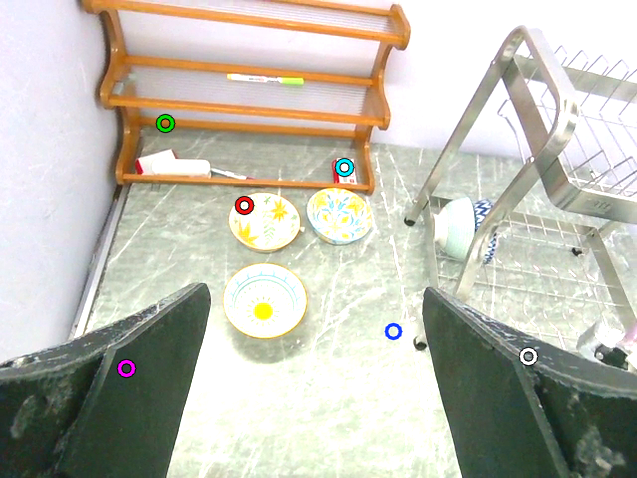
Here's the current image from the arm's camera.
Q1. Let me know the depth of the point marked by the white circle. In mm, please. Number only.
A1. 80

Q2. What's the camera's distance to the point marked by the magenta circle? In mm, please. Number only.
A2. 87

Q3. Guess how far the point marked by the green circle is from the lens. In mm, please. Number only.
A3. 822

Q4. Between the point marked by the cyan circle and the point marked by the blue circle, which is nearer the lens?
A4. point marked by the blue circle

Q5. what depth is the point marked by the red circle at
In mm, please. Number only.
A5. 696

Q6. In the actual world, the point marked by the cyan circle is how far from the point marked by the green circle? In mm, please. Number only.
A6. 392

